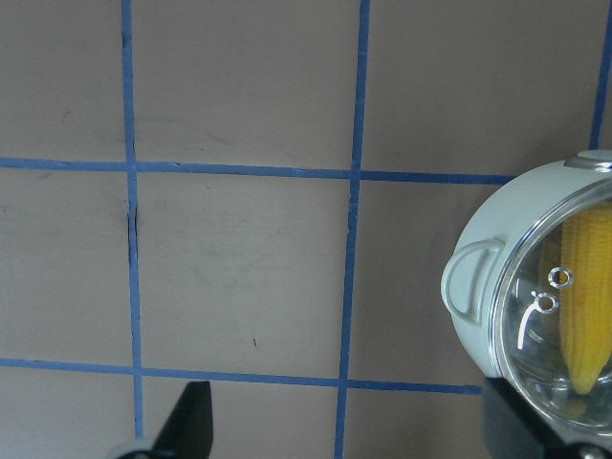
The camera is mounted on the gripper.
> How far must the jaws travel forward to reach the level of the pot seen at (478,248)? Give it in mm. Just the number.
193
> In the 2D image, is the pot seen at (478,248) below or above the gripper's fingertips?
Above.
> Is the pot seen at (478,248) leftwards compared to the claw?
No.
